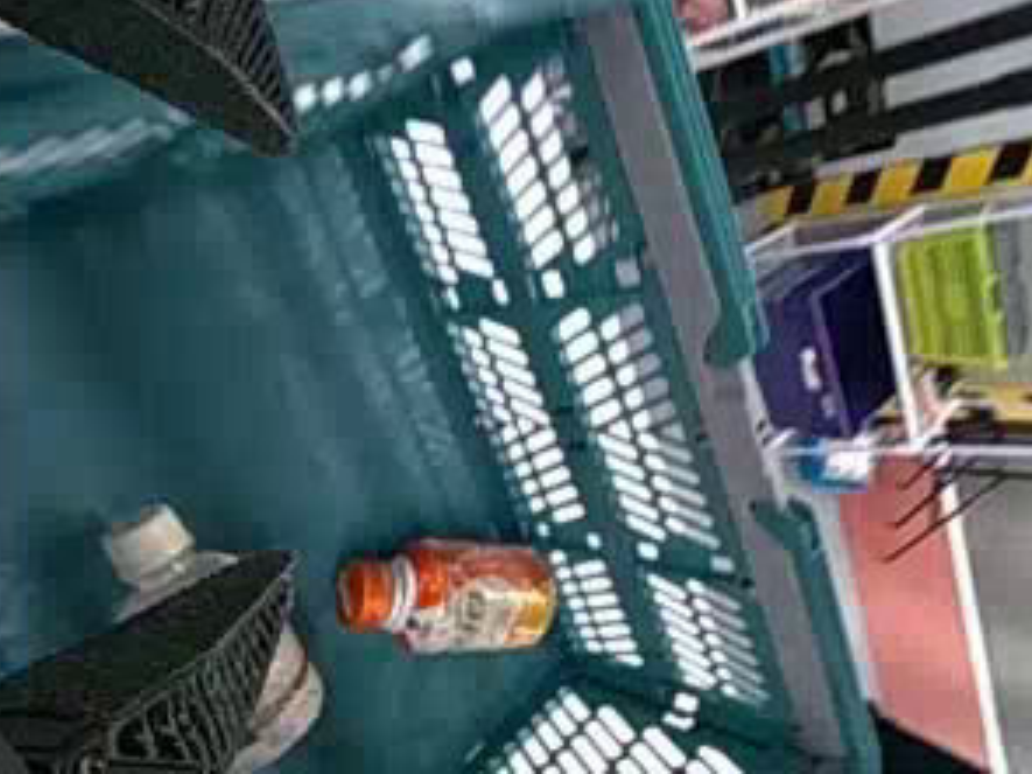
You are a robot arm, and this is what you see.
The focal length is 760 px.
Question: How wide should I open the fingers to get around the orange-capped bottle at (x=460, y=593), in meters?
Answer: It measures about 0.066 meters.

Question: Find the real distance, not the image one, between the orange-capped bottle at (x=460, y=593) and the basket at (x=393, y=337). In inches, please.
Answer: Roughly 6.4 inches.

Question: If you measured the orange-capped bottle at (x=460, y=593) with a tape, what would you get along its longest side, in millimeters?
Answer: 132 millimeters end to end.

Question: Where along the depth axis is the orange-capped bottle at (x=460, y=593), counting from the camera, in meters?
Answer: Roughly 0.449 meters.

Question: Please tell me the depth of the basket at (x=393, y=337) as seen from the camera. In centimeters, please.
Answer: That's 48.3 centimeters.

